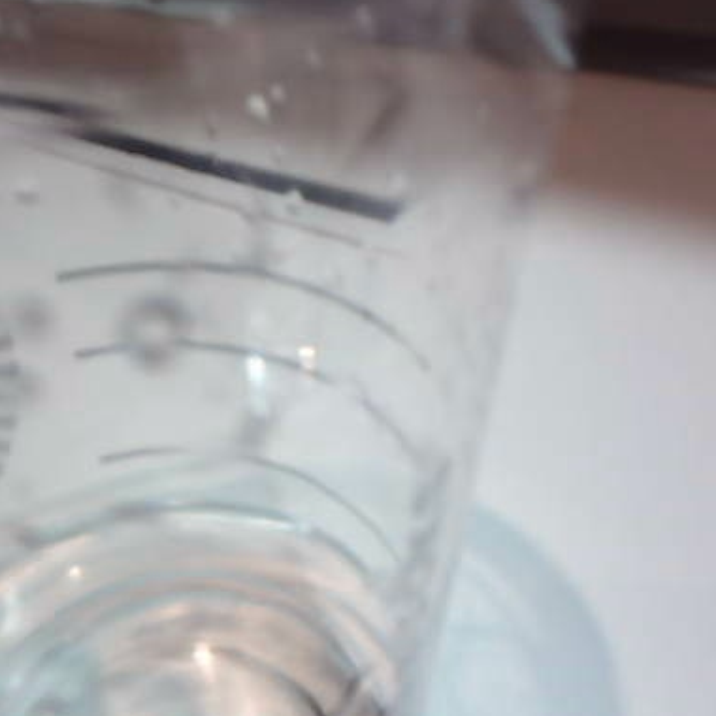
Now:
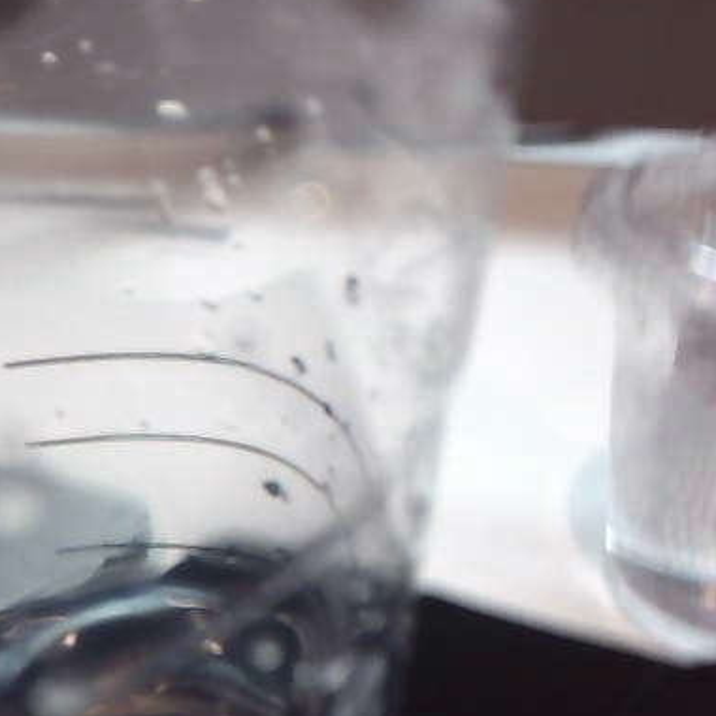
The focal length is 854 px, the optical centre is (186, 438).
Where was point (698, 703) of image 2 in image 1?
out of view
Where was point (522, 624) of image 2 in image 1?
out of view
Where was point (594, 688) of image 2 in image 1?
out of view
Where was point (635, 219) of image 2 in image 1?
out of view
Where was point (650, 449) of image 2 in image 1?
out of view
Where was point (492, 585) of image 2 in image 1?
out of view
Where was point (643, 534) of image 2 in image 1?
out of view
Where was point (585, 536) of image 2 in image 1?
out of view
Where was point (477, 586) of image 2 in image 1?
out of view
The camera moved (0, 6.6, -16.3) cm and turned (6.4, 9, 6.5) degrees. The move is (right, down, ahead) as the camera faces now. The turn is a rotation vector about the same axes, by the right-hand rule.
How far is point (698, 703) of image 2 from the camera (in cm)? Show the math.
Match in image 1: out of view, so can't triangulate
Estimated depth ~ 19.6 cm
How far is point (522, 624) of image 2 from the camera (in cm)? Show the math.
Match in image 1: out of view, so can't triangulate
Estimated depth ~ 22.1 cm
